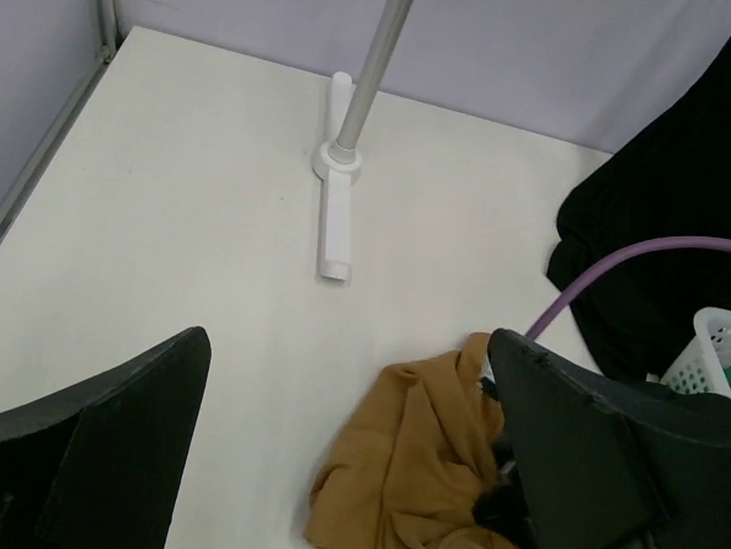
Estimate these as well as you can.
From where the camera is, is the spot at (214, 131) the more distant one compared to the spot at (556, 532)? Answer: Yep.
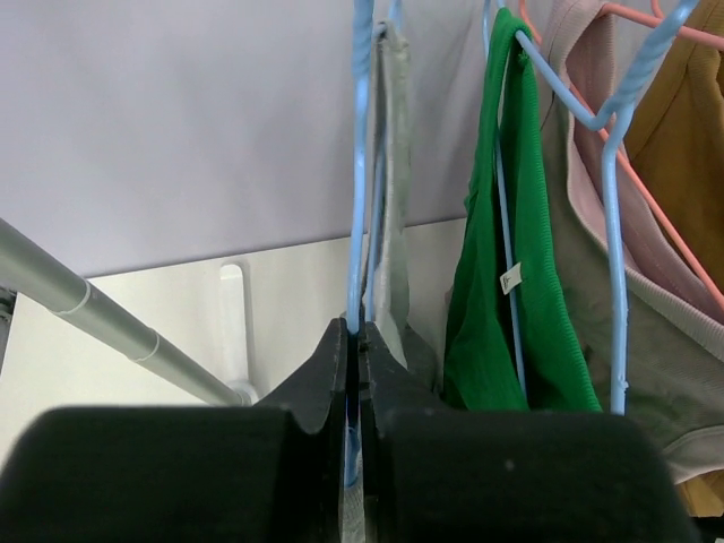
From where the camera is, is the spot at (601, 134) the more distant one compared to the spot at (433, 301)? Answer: Nope.
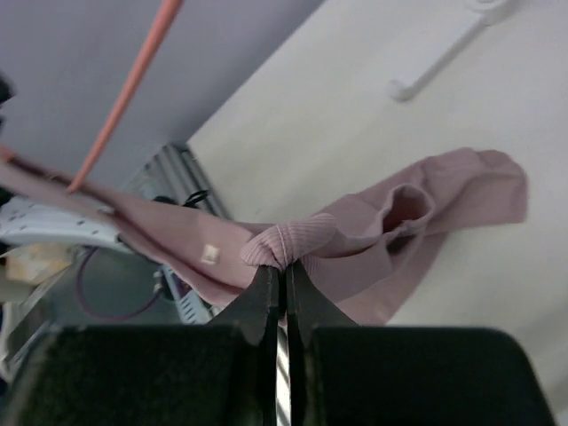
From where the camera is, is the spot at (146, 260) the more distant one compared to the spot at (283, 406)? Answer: Yep.
